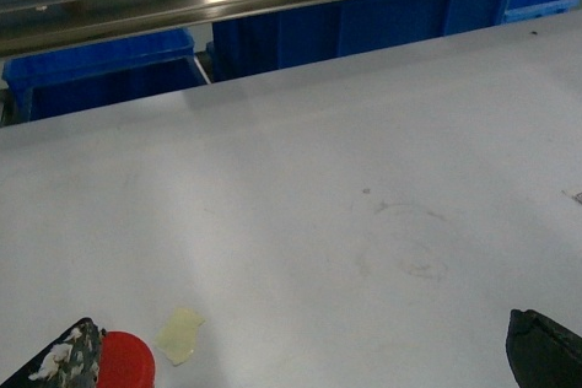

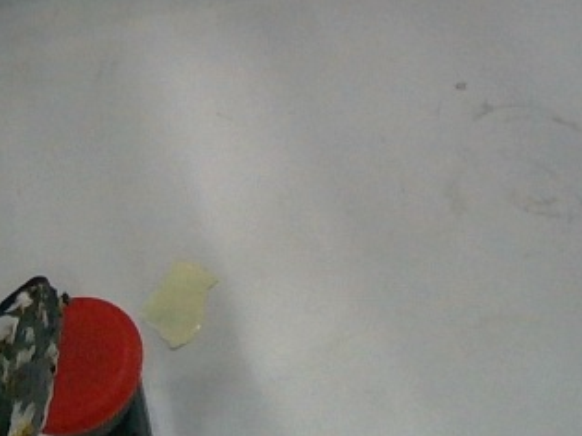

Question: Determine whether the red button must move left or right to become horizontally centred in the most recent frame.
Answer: right

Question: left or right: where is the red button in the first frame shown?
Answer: left

